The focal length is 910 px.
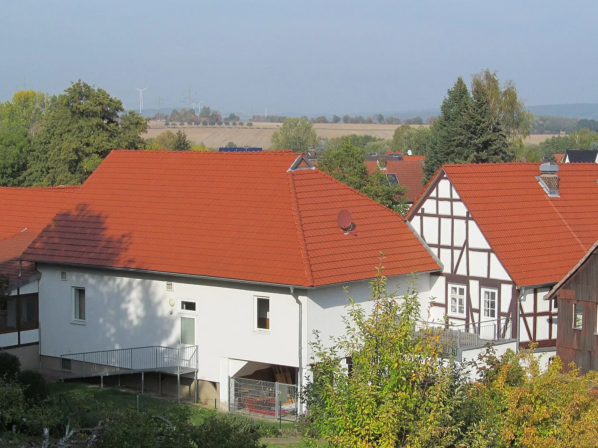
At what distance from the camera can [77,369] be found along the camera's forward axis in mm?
31322

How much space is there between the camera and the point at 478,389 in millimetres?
16045

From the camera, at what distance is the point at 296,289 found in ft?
91.0

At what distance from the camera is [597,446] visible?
16.4m

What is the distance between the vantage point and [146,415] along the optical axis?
17.4 metres

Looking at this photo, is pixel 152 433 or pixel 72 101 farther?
pixel 72 101

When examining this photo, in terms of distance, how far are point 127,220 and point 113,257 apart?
2.24 meters

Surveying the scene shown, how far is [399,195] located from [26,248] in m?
22.8

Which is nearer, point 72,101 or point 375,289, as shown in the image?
point 375,289

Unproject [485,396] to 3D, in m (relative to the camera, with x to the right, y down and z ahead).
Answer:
(3.31, 3.07, 16.07)

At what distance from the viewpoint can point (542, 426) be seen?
15961 mm

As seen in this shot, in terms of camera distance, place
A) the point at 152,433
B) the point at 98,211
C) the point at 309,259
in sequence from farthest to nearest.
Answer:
the point at 98,211, the point at 309,259, the point at 152,433

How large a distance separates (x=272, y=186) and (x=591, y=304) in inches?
447

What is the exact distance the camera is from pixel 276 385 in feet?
89.8

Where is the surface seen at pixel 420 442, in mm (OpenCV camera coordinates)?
(1710, 3066, 12672)

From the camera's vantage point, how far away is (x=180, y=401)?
29.0 meters

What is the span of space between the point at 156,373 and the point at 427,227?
36.2 feet

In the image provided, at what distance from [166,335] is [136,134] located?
2868 centimetres

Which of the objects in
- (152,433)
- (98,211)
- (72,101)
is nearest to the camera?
(152,433)

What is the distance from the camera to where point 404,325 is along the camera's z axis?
1324cm

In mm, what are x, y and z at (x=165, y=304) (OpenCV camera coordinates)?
(-4465, 2698, 30447)

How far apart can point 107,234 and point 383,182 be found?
19.9m

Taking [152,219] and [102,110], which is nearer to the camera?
[152,219]
